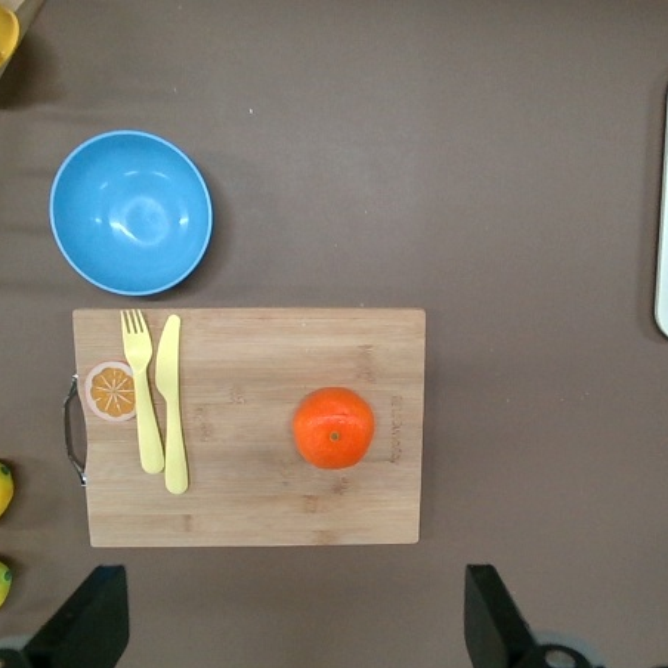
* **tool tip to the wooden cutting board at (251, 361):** 0.384 m
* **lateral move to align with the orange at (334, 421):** 0.010 m to the right
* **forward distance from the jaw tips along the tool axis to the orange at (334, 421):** 0.325 m
